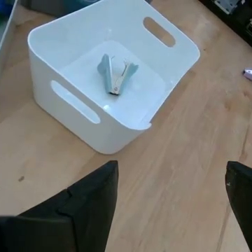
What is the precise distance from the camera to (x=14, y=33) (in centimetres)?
30.8

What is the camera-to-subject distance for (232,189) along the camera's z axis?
93 mm

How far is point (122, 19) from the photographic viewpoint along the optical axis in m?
0.337

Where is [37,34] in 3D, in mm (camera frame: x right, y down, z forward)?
(-81, -84, 218)

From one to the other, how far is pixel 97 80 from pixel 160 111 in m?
0.102

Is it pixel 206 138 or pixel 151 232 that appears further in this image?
pixel 206 138

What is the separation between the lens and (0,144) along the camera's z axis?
0.770 feet

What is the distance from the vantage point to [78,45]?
0.981ft

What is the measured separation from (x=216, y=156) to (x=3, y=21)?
0.342 metres

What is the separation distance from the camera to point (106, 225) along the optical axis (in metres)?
0.087

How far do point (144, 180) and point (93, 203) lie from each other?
0.674 feet

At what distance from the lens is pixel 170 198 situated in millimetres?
273

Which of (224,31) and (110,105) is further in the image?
(224,31)

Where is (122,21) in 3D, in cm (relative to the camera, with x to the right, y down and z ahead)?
(-0.4, -15.6, 34.0)

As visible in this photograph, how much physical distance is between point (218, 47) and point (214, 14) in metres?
0.146

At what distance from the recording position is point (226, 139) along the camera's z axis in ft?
1.201

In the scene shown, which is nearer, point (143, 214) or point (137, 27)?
point (143, 214)
